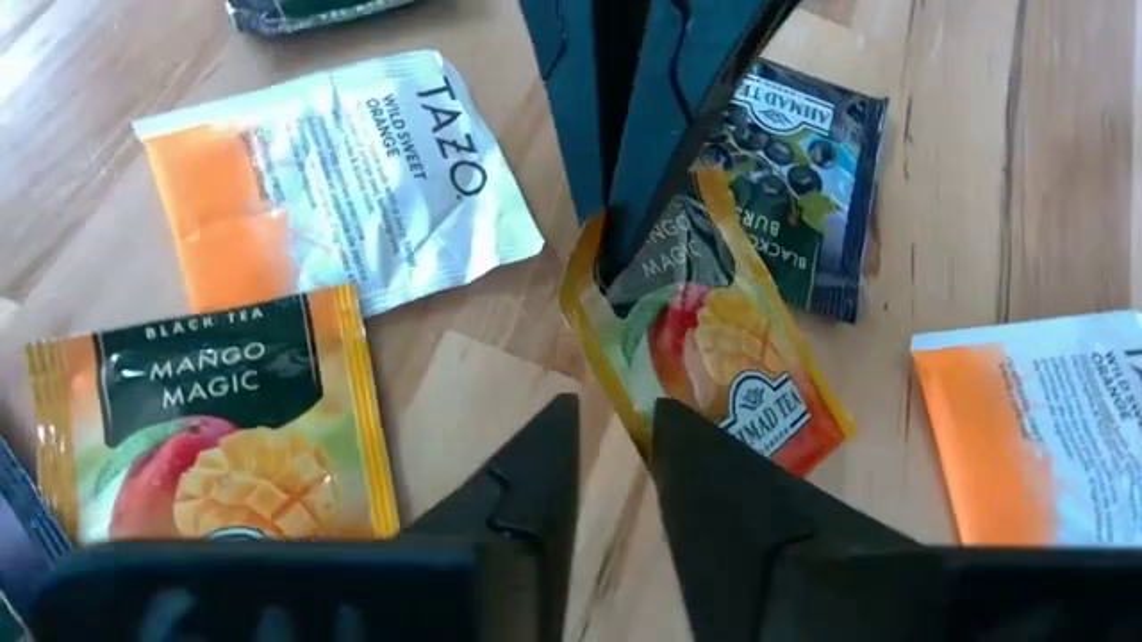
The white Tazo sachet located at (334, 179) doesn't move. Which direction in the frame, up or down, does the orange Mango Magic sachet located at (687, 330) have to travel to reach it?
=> up
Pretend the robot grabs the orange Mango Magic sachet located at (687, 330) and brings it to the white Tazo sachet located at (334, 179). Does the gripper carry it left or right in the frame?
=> left
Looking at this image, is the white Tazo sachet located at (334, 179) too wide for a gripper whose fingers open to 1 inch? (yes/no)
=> yes
